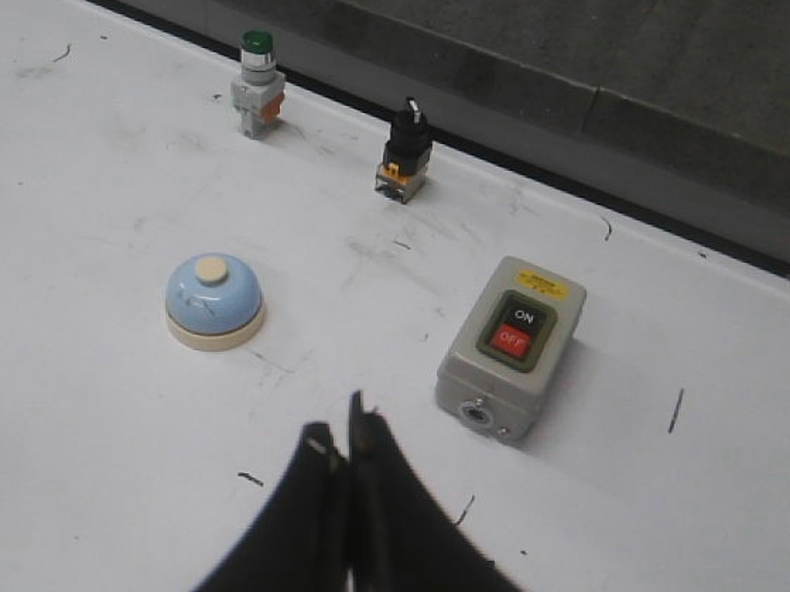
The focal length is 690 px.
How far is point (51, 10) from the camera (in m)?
0.696
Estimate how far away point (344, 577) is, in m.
0.089
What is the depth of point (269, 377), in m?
0.421
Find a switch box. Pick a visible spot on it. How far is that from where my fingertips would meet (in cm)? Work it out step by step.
Where the fingertips would meet: at (351, 473), depth ≈ 11.7 cm
Switch box: at (502, 359), depth ≈ 37.5 cm
Ahead = object depth - fingertip depth = 37.5 - 11.7 = 25.8 cm
Right of the fingertips ≈ 8.8 cm
Down from the fingertips ≈ 0.9 cm
Total distance = √(ahead² + right² + down²) = √(25.8² + 8.8² + 0.9²) = 27.3 cm
